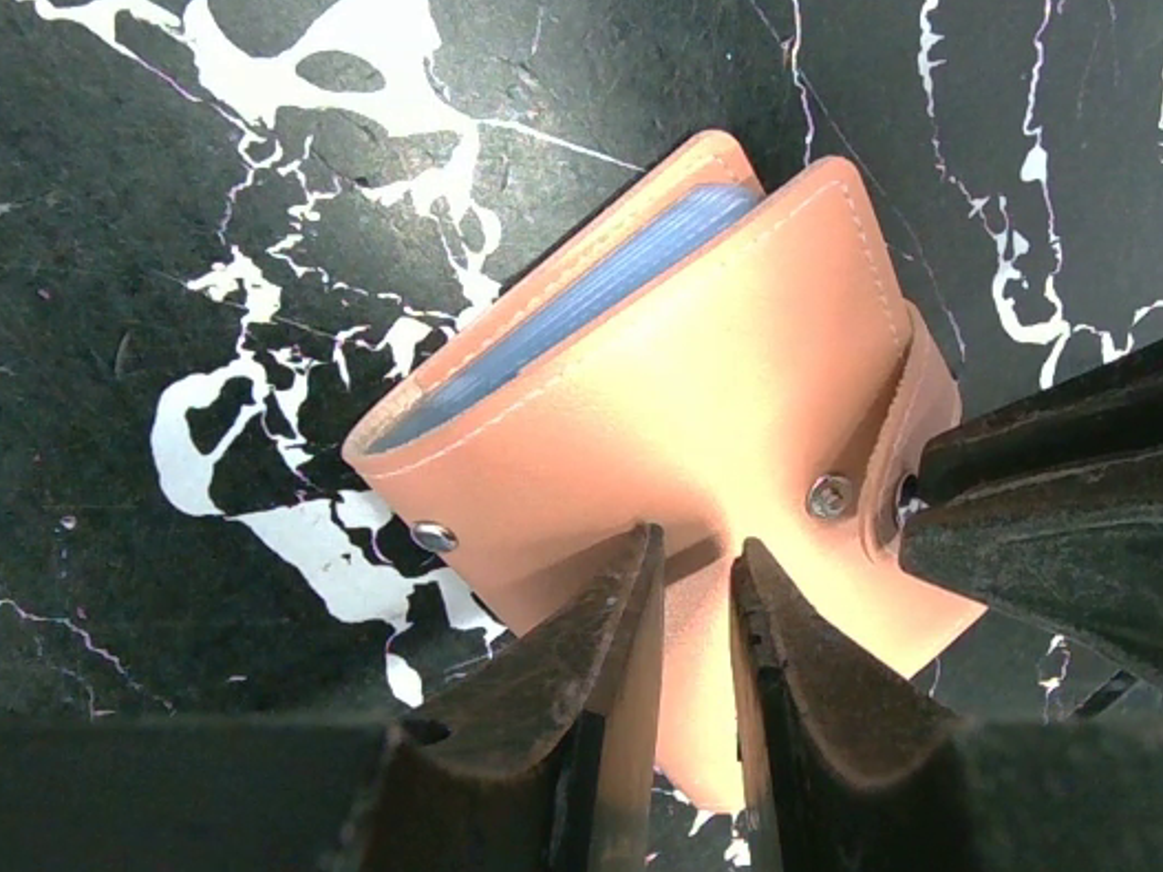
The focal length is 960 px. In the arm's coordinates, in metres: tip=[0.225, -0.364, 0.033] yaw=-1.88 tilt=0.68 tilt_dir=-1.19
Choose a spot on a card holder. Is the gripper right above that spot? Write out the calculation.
Card holder: pixel (698, 367)
Where the gripper would land: (687, 543)
Gap right in the picture ≈ 0.001 m
Gap up in the picture ≈ 0.030 m
Picture right, in the arm's axes = (cos(yaw), sin(yaw)) = (cos(-1.88), sin(-1.88)) = (-0.304, -0.953)
Picture up, in the arm's axes = (-sin(yaw), cos(yaw)) = (0.953, -0.304)
Move = gap right × picture right + gap up × picture up = 0.001 × (-0.304, -0.953) + 0.030 × (0.953, -0.304) = (0.028, -0.010) m
Goal = tip + move = (0.225, -0.364) + (0.028, -0.010) = (0.253, -0.374) m
Length of the move = √(0.028² + (-0.010)²) = 0.030 m
Lined up (within 0.02 m)? 0.030 ≥ 0.02, so no
